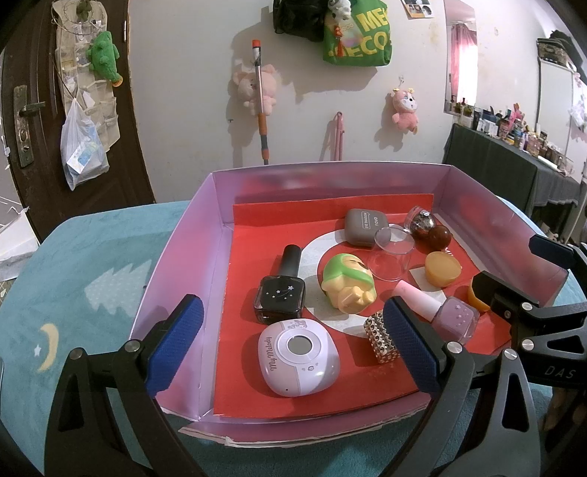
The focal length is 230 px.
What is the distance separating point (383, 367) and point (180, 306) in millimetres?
130

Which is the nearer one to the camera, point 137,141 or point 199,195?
point 199,195

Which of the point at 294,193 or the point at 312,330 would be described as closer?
the point at 312,330

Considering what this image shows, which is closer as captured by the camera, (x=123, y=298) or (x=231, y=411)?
(x=231, y=411)

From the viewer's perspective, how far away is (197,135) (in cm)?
101.4

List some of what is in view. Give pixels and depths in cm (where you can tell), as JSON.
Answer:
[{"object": "green figurine", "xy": [347, 281], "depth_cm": 15.2}, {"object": "lilac box", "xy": [220, 204], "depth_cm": 24.8}, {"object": "teal blanket", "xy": [88, 264]}]

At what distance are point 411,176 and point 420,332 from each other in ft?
0.771

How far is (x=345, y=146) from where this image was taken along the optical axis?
1.133m

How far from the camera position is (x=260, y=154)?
44.10 inches

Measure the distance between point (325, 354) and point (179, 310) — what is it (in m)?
0.081

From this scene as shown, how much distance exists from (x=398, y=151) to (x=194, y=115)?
1133 millimetres

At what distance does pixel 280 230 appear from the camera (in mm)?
252

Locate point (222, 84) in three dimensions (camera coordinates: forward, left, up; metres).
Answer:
(0.876, 0.334, 0.728)

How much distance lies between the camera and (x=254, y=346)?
5.77 inches

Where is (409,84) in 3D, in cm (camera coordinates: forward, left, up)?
(91.9, -63.1, 83.0)

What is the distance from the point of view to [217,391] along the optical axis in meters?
0.117

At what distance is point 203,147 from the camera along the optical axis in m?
1.059

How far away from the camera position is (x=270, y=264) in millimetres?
213
